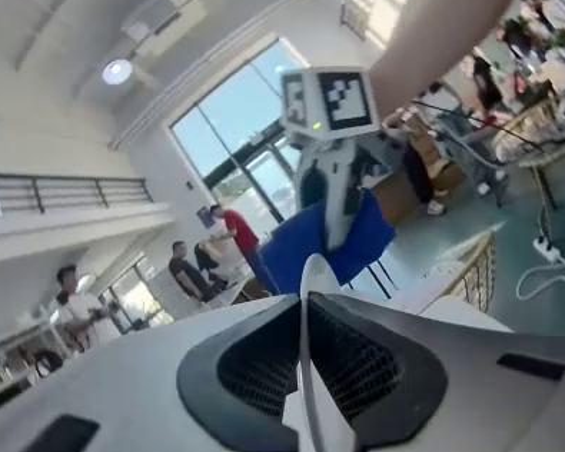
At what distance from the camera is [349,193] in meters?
0.216

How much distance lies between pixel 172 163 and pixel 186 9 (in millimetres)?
3339

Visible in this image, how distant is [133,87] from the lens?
4.307 metres

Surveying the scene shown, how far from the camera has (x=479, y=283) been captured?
37.7 centimetres

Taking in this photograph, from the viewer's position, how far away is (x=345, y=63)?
3784 mm

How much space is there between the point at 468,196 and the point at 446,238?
0.791 metres

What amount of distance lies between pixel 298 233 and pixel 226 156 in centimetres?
494.1

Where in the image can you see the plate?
(319, 429)

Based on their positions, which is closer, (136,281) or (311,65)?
(311,65)

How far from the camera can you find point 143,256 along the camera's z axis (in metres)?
5.269

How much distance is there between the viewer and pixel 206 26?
146.16 inches

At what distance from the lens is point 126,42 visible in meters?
3.055

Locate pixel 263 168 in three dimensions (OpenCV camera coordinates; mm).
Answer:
(-422, -1277, 4673)

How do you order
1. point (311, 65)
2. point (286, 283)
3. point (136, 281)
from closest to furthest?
point (286, 283) < point (311, 65) < point (136, 281)

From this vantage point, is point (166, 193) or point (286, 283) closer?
point (286, 283)

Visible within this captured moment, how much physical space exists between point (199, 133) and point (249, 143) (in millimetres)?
1330

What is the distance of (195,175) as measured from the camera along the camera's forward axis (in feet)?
15.303

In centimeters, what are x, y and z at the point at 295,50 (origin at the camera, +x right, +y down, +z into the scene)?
(23.9, -395.3, 392.1)
